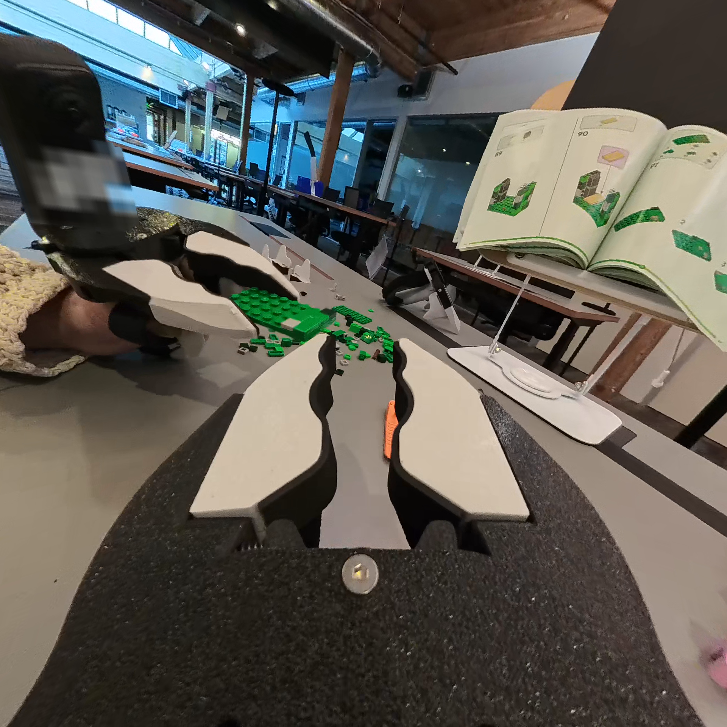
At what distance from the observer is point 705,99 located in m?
0.332

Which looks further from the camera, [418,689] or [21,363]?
[21,363]

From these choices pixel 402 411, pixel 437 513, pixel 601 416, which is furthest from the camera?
pixel 601 416

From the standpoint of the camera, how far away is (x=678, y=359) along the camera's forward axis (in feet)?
9.116

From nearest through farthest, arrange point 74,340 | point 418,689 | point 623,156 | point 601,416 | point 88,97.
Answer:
point 418,689 < point 88,97 < point 74,340 < point 623,156 < point 601,416

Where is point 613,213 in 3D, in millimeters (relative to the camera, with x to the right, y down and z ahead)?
(285, -170, 347)

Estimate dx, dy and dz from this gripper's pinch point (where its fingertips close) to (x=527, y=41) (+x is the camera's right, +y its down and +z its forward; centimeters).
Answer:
(193.5, -379.1, 346.1)

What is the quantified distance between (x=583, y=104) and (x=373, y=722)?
0.568 m

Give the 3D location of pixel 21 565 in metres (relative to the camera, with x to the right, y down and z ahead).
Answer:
(-0.138, 0.081, 0.123)

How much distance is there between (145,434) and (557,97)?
0.587m

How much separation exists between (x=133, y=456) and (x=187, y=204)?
1429mm

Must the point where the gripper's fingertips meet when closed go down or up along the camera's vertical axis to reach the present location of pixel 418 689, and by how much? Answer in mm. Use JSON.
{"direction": "down", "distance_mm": 51}

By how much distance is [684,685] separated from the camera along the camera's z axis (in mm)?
154

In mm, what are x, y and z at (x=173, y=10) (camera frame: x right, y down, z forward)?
(-3036, -5663, 4886)

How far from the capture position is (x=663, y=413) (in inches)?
114.71

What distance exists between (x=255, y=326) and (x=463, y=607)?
0.511 ft

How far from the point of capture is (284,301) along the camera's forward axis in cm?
19.0

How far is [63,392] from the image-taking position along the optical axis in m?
0.203

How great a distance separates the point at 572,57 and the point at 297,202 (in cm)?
338.6

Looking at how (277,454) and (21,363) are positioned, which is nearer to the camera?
(277,454)

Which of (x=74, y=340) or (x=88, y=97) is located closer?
(x=88, y=97)

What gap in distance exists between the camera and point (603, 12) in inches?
118.70

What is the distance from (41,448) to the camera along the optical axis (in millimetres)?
166

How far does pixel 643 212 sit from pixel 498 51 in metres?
5.428

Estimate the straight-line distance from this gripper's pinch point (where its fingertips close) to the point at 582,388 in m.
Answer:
0.444

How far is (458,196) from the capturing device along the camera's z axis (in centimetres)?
474.2

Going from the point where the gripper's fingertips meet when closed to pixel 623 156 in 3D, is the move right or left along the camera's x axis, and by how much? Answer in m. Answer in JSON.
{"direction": "right", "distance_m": 0.288}
